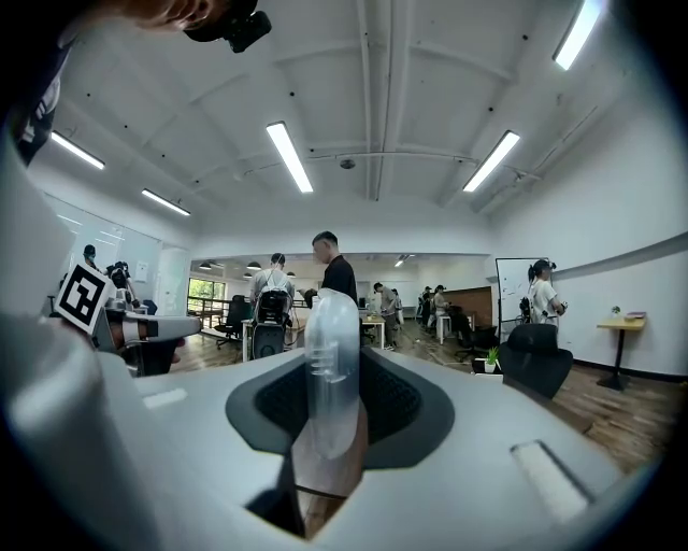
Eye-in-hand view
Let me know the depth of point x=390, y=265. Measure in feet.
It's about 18.8 ft away.
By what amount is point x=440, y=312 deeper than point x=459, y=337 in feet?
by 4.6 ft
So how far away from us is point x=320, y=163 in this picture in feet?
Close to 8.6 ft.
